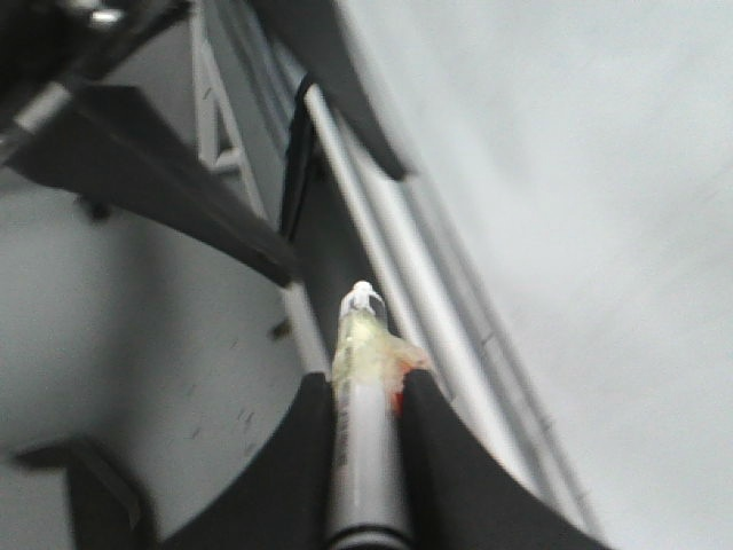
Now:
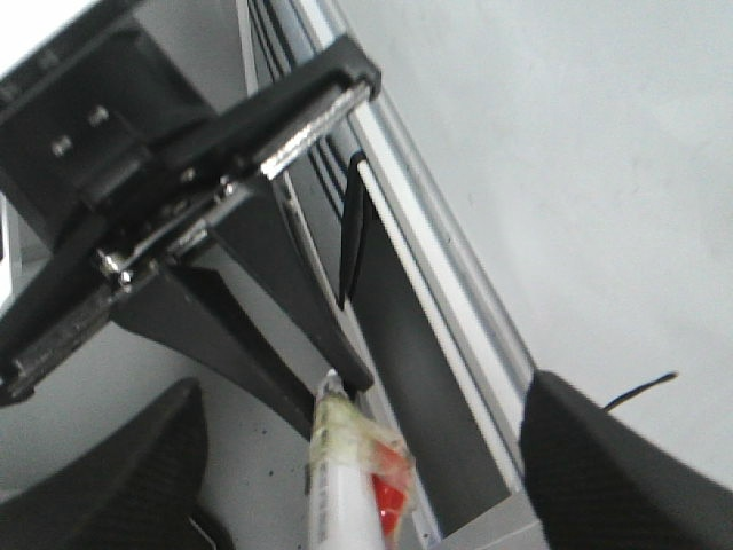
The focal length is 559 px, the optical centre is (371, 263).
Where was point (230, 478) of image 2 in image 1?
[153, 436]
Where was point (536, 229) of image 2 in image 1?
[477, 134]
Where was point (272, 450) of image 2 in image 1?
[198, 410]
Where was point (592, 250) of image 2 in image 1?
[529, 145]
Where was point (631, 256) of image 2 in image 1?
[565, 143]
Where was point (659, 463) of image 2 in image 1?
on the gripper
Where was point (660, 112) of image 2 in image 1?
out of view
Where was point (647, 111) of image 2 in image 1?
out of view
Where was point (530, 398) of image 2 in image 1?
on the gripper
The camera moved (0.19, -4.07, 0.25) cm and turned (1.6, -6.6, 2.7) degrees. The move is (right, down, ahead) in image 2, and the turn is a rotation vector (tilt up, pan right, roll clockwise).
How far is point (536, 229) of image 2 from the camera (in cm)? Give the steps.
Same point in image 1: (477, 134)
Lens distortion: small
Without the rotation = (477, 134) rotated by (-1.6, 6.6, -2.7) degrees = (539, 140)
Shift in y = 140 − 229 = -89 px
Pixels from centre = 140 − 263 = -123 px
Depth = (focal length × move down − pixels from centre × move ahead) ÷ shift = (559 × (-4.07) − (-123) × 0.25) ÷ (-89) = (-2275.13 − (-30.75)) ÷ (-89) = -2244.38 ÷ (-89) = 25.2 cm
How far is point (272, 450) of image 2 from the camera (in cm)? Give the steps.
Same point in image 1: (198, 410)
Lens distortion: small
Without the rotation = (198, 410) rotated by (-1.6, 6.6, -2.7) degrees = (273, 429)
Shift in y = 429 − 450 = -21 px
Pixels from centre = 429 − 263 = 166 px
Depth = (focal length × move down − pixels from centre × move ahead) ÷ shift = (559 × (-4.07) − 166 × 0.25) ÷ (-21) = (-2275.13 − 41.5) ÷ (-21) = -2316.63 ÷ (-21) = 110.3 cm
